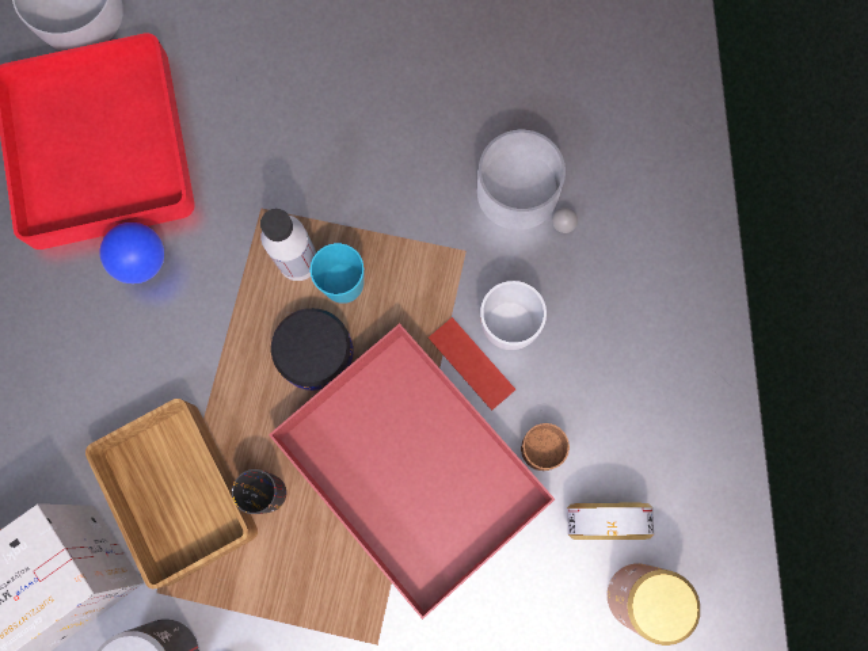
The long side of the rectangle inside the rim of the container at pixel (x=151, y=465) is 15.4 cm.
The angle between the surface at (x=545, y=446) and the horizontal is 0°.
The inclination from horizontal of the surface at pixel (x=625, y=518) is 12°.
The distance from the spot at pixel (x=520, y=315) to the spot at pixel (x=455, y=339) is 7.6 cm.
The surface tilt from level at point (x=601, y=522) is 21°.
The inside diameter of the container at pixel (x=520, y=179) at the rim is 8.6 cm.
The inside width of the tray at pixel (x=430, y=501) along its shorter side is 17.1 cm.
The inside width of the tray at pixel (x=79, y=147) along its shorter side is 18.3 cm.
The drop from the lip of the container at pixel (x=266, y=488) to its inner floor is 6.9 cm.
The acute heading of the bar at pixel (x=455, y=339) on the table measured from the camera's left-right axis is 49°.
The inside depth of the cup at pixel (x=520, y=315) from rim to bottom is 6.1 cm.
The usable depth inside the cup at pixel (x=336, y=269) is 5.6 cm.
